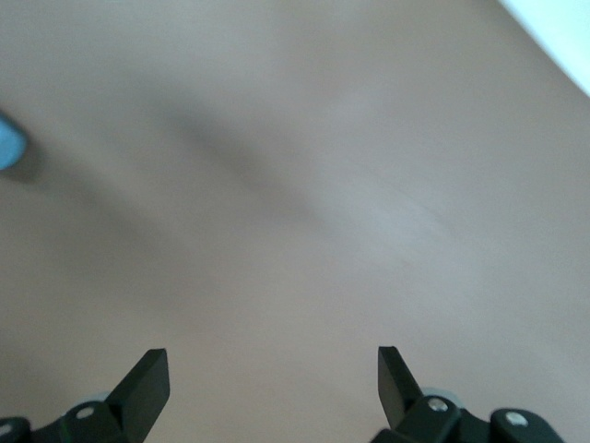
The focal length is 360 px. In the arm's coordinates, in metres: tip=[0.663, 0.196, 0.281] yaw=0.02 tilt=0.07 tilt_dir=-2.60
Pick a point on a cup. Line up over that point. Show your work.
Cup: at (7, 142)
Where the gripper would land: (299, 238)
Error right in the image ≈ -0.335 m
Error up in the image ≈ 0.118 m
Image right, in the arm's axes = (cos(yaw), sin(yaw)) = (cos(0.02), sin(0.02)) = (1.000, 0.020)
Image up, in the arm's axes = (-sin(yaw), cos(yaw)) = (-0.020, 1.000)
Move = error right · image right + error up · image up = -0.335 · (1.000, 0.020) + 0.118 · (-0.020, 1.000) = (-0.337, 0.111) m
Goal = tip + move = (0.663, 0.196) + (-0.337, 0.111) = (0.326, 0.307) m
Length of the move = √((-0.337)² + 0.111²) = 0.355 m
Lined up before moving (within 0.02 m)? 0.355 ≥ 0.02, so no
